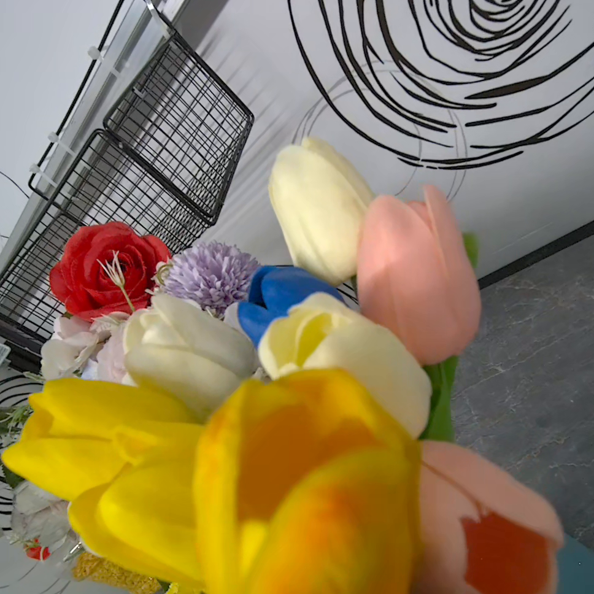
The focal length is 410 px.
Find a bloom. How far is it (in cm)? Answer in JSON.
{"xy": [415, 273], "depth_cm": 9.9}
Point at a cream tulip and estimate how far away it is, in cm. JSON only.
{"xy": [321, 194], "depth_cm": 11.7}
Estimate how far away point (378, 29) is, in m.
0.364
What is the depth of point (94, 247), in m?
0.280
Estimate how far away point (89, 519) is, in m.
0.090
